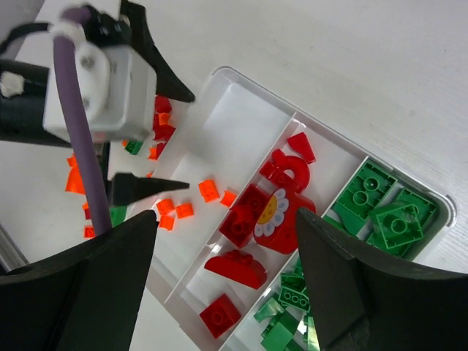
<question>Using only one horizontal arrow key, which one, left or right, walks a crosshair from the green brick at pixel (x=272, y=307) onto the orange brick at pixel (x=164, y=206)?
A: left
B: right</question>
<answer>A</answer>
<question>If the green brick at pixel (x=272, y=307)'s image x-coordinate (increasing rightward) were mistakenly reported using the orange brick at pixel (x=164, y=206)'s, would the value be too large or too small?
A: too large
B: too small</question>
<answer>B</answer>
